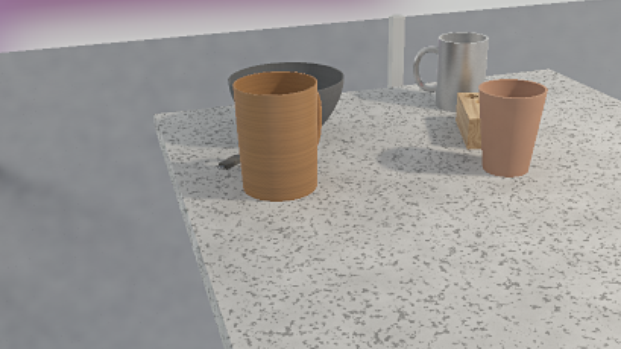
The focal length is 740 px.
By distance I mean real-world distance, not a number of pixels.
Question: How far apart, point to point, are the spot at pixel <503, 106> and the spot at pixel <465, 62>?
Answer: approx. 0.252 m

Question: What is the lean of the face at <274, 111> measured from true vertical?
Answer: approx. 1°

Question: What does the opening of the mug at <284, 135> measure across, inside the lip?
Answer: approx. 0.092 m

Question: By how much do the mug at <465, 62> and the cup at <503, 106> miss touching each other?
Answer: approx. 0.178 m

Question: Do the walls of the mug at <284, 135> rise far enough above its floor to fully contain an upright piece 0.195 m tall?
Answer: no

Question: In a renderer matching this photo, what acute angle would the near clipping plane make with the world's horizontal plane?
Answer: approx. 67°

